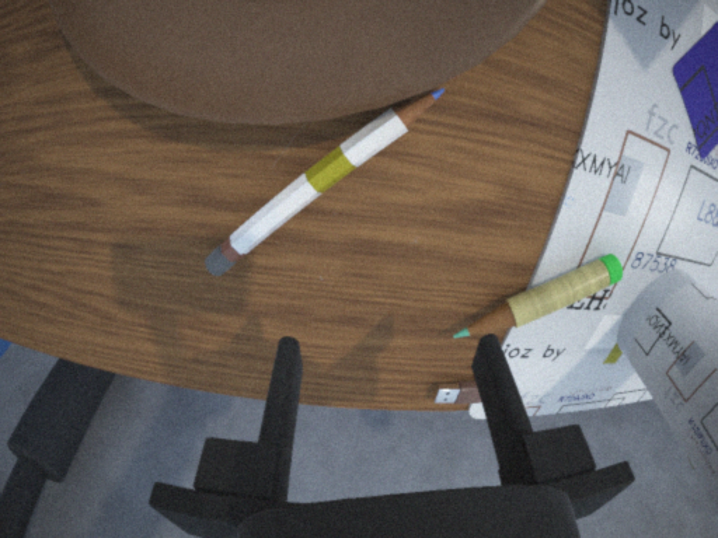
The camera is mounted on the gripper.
Which of the marker at x=550, y=296 or the USB stick at x=457, y=392 is the shorter distance from the camera?

the marker

What is the distance between the camera and the pencil at x=319, y=181?

approximately 11.6 centimeters

In terms of distance from the camera, by what margin does the spot at x=459, y=465 exceed the spot at x=147, y=202?

approximately 32.1 centimeters

Which is the more distant of the spot at x=49, y=363 and the spot at x=656, y=94?

the spot at x=49, y=363

what is distance of the spot at x=255, y=67 to the camera

approximately 9.0 centimeters

How far from the camera would you say the spot at x=159, y=121 is?

approximately 10.9 centimeters

Estimate the camera's range to the spot at x=2, y=199.

approximately 11.7 centimeters

